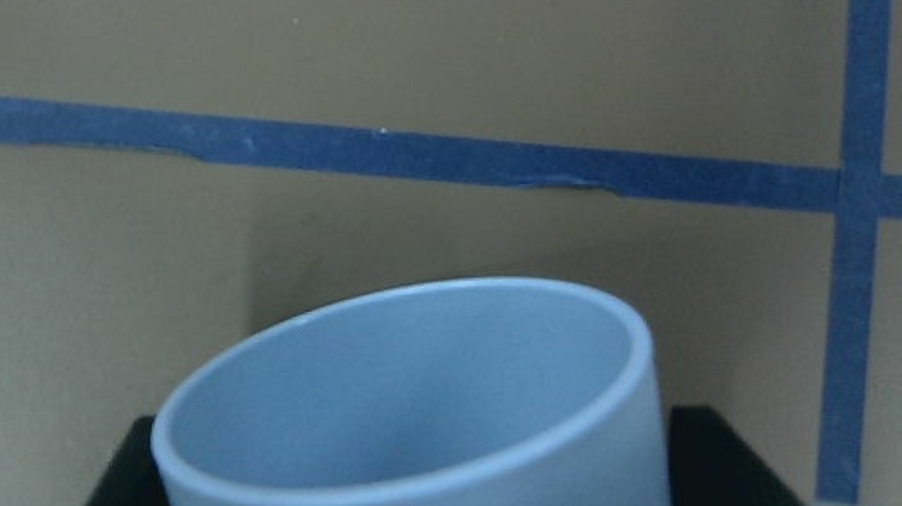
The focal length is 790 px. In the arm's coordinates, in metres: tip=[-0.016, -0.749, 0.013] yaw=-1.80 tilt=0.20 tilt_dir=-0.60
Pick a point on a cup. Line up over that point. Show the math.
Cup: at (471, 413)
Going straight down, the gripper lands at: (419, 428)
Error right in the picture ≈ 0.009 m
Error up in the picture ≈ 0.005 m
Picture right, in the arm's axes = (cos(yaw), sin(yaw)) = (cos(-1.80), sin(-1.80)) = (-0.227, -0.974)
Picture up, in the arm's axes = (-sin(yaw), cos(yaw)) = (0.974, -0.227)
Move = error right × picture right + error up × picture up = 0.009 × (-0.227, -0.974) + 0.005 × (0.974, -0.227) = (0.003, -0.010) m
Goal = tip + move = (-0.016, -0.749) + (0.003, -0.010) = (-0.013, -0.759) m
Distance to move = √(0.003² + (-0.010)²) = 0.010 m
Lined up before the move (within 0.02 m)? 0.010 < 0.02, so yes
